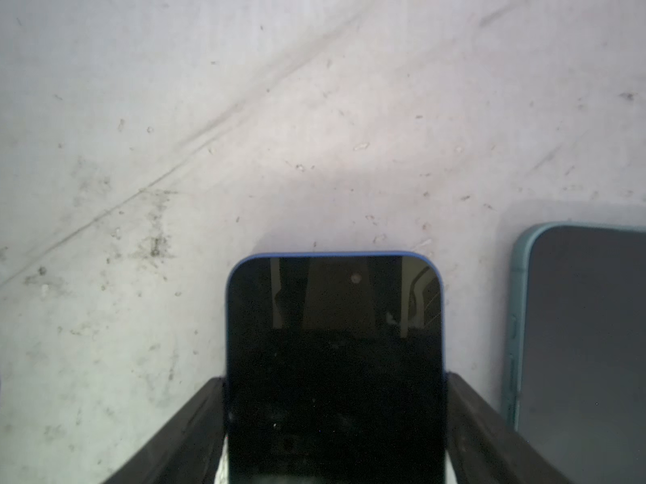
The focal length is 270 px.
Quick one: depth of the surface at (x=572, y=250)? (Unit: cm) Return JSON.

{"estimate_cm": 8.5}

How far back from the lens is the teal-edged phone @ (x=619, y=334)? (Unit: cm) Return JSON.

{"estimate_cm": 8.5}

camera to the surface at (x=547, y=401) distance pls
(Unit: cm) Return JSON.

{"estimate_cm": 8.6}

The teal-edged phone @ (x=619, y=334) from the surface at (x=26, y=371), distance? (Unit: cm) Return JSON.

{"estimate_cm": 20.6}

